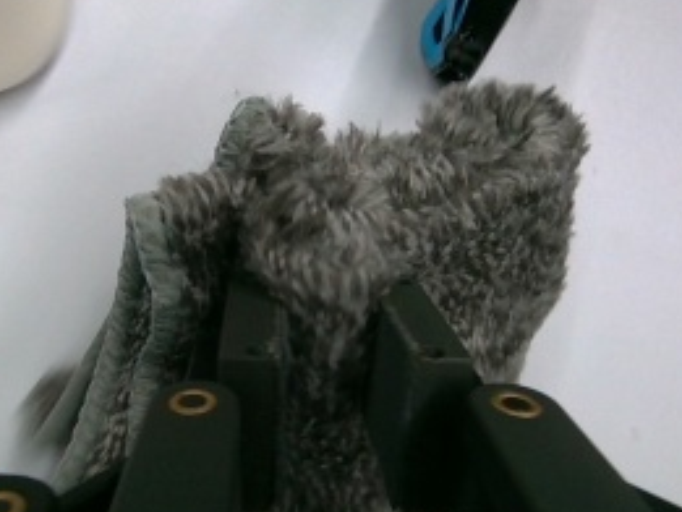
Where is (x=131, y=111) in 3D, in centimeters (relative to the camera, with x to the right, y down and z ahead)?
(-7.5, -5.2, 19.7)

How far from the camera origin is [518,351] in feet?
0.463

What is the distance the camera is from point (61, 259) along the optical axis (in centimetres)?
17.6

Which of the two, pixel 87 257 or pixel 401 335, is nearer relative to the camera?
pixel 401 335

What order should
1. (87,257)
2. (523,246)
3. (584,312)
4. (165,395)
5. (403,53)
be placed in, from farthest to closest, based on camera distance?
(403,53)
(584,312)
(87,257)
(523,246)
(165,395)

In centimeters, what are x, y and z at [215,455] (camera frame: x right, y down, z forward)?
(-1.4, 2.2, 6.0)

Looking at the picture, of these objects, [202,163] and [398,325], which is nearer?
[398,325]

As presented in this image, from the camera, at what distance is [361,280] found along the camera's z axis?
9.4 centimetres

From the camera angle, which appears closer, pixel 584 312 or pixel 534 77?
pixel 584 312

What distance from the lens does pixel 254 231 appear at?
0.097 metres

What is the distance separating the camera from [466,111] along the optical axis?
0.438 feet

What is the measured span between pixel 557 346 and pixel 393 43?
0.418ft

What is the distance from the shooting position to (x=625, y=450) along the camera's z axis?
0.624 feet

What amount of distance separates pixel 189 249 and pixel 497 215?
6.1 centimetres

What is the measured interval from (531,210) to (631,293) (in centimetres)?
10.7

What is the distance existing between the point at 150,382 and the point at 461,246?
2.59 inches

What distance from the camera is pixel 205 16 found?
0.216 metres

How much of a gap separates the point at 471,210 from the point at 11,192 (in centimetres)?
15.1

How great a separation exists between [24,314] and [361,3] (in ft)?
0.563

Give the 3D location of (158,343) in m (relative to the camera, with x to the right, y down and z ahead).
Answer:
(-0.034, 0.016, 0.101)

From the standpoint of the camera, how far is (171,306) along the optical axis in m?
0.099

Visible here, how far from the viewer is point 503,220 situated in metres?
0.120

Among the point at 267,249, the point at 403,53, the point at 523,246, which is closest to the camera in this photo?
the point at 267,249
